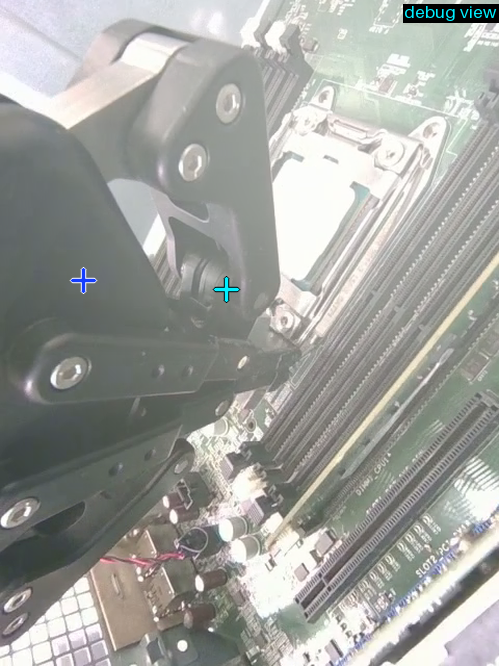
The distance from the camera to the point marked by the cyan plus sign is one hundred ten millimetres.
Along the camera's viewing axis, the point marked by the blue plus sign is sixty-five millimetres out.
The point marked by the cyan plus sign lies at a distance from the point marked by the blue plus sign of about forty-nine millimetres.
